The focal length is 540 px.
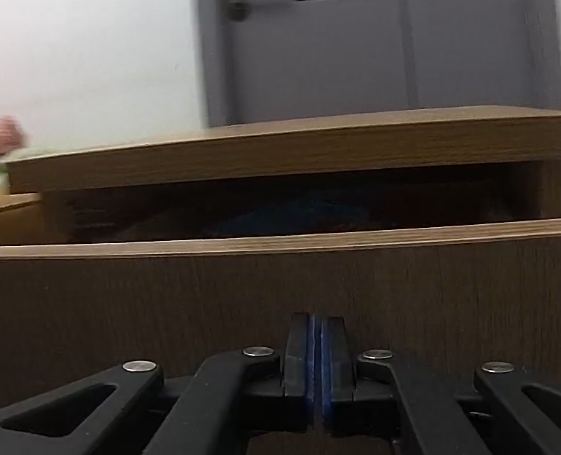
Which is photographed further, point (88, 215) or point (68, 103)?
point (68, 103)

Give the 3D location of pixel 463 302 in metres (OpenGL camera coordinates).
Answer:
(0.048, -0.020, -0.137)

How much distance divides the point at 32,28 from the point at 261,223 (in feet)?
4.473

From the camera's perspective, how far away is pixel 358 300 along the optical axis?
142mm

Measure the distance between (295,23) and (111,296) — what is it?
1.297 meters

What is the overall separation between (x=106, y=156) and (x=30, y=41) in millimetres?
1340

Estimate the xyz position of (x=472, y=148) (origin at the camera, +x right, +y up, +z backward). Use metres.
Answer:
(0.103, 0.042, -0.279)

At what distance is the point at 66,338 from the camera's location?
0.549 feet

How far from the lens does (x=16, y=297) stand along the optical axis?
16.9cm

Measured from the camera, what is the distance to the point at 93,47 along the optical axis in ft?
4.559

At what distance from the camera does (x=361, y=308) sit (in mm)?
142

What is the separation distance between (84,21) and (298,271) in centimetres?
147.0

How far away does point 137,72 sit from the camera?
1.383m

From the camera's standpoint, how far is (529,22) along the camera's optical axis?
4.000 feet

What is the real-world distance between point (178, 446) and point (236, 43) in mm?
1400

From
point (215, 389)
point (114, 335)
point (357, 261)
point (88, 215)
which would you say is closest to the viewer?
point (215, 389)

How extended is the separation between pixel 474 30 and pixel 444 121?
3.752 ft

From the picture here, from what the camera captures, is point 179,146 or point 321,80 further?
point 321,80

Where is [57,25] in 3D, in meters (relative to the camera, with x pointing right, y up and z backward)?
(-0.644, 0.566, -1.391)

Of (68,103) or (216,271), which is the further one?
(68,103)

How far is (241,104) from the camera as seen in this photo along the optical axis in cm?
140.3

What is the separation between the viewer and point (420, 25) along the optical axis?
4.205 ft

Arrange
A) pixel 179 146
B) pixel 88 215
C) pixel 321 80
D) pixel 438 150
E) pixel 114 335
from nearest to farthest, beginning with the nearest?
pixel 114 335 → pixel 438 150 → pixel 179 146 → pixel 88 215 → pixel 321 80
